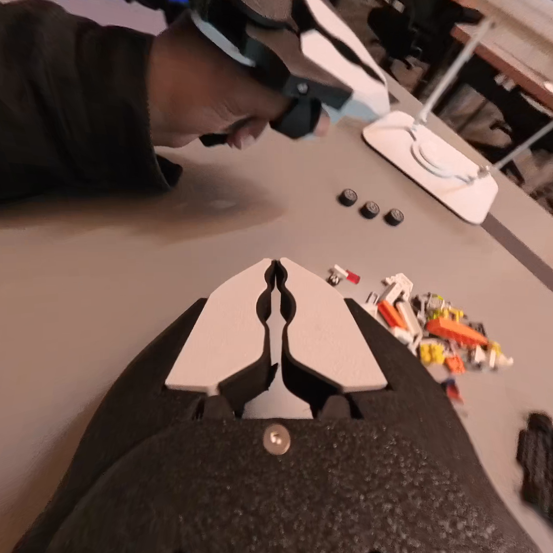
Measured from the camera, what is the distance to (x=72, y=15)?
0.137 metres

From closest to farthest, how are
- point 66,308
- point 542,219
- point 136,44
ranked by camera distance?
1. point 136,44
2. point 66,308
3. point 542,219

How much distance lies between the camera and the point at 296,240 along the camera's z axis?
24.1 centimetres

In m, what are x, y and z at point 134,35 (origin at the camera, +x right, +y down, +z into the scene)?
(-0.085, -0.143, 0.138)

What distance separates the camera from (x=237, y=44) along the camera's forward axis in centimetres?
11.9

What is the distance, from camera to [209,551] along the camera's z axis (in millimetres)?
37

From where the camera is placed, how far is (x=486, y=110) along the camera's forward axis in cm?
256.1

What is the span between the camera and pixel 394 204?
1.018ft

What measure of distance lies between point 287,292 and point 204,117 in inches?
5.49

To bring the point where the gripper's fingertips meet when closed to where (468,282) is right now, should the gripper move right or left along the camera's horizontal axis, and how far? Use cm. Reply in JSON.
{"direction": "right", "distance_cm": 23.1}

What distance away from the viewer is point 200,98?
147 mm

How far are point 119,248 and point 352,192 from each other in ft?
0.829

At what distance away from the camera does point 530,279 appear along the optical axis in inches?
12.31

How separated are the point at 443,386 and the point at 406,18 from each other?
6.623 ft

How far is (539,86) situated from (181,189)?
1615 millimetres

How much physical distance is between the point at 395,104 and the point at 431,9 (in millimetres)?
1412

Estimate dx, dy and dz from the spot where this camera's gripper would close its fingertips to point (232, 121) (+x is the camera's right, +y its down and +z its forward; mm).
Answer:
(-31, -102, 21)

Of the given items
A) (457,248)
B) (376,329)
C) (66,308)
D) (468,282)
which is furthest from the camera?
(457,248)

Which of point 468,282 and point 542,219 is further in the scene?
point 542,219

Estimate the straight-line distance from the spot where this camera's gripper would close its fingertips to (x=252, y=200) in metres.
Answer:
0.132

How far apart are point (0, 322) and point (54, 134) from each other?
0.412ft

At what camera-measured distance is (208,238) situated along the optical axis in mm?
216

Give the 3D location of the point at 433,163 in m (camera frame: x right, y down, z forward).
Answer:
(0.247, -0.177, 0.364)

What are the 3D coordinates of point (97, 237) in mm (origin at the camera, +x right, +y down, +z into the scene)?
(-146, -32, 190)

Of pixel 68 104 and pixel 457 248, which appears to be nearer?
pixel 68 104

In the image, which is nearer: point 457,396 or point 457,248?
point 457,396

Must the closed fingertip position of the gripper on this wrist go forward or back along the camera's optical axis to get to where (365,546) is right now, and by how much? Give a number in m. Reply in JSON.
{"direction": "back", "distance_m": 0.107}
